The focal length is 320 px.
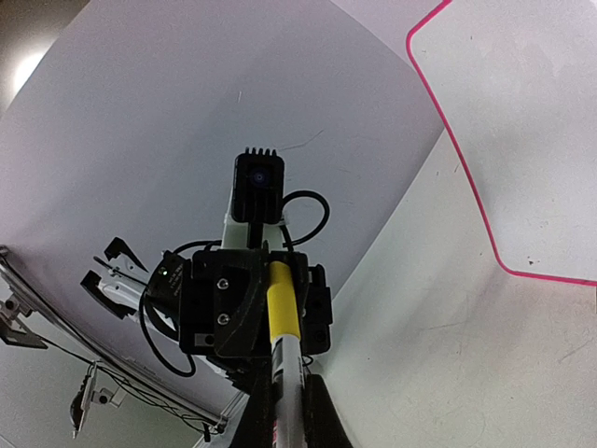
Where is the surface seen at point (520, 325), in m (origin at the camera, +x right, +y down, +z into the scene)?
(0.256, 0.112, 0.284)

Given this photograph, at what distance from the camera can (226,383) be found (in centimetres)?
73.2

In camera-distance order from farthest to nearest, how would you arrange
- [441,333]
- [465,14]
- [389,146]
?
[389,146] > [441,333] > [465,14]

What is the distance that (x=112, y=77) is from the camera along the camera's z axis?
0.62 meters

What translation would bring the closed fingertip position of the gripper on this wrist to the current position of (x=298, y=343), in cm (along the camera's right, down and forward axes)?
(0.0, -0.9, 1.3)

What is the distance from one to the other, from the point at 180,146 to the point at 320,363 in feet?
1.79

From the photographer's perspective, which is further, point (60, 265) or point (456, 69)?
point (60, 265)

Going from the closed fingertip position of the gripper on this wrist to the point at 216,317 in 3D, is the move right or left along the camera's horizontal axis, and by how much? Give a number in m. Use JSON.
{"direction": "left", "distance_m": 0.045}

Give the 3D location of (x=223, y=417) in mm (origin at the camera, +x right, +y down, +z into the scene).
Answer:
(-176, 498, 716)

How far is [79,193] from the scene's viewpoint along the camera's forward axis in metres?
0.62

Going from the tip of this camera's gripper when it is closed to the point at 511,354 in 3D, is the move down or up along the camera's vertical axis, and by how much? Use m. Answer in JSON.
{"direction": "down", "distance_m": 0.089}

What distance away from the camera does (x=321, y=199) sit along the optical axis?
2.400ft

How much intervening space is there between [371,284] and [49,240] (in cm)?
73.7

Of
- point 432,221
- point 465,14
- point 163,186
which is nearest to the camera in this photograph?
point 465,14

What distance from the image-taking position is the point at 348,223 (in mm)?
754

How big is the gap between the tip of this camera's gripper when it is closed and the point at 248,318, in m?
0.06

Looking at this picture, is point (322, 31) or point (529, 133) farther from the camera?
point (322, 31)

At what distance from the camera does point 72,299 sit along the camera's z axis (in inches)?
24.67

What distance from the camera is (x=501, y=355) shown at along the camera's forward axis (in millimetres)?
284

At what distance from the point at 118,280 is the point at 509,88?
19.28 inches

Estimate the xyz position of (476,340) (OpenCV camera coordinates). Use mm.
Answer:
(224, 140, 329)

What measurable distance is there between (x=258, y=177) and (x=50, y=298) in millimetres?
710

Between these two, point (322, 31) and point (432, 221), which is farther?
point (322, 31)

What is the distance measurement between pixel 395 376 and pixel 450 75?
390 mm

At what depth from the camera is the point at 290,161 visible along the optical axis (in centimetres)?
71.8

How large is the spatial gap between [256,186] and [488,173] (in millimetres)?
241

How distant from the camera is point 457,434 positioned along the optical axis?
0.26 metres
